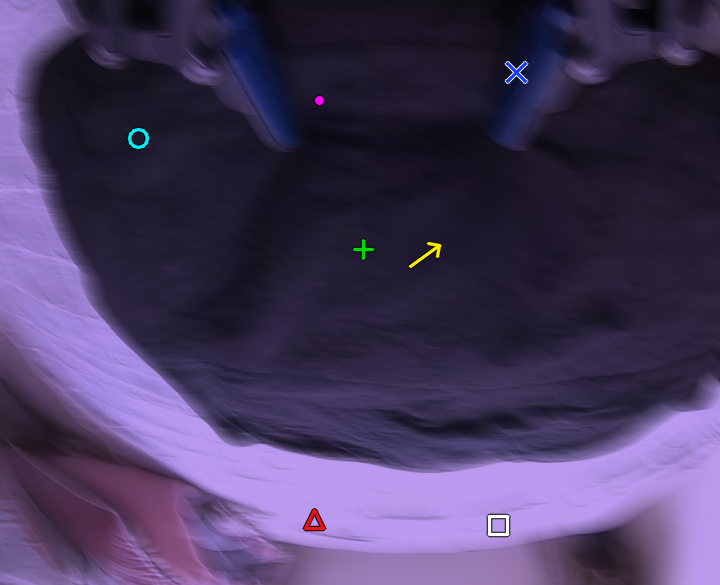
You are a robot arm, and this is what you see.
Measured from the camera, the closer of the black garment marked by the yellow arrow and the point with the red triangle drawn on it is the black garment marked by the yellow arrow.
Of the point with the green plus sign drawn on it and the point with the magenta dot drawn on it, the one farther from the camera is the point with the green plus sign drawn on it.
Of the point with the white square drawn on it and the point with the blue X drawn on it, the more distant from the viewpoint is the point with the white square drawn on it.
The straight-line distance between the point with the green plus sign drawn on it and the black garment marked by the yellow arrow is 1.2in.
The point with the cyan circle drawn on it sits 4.2in from the camera.
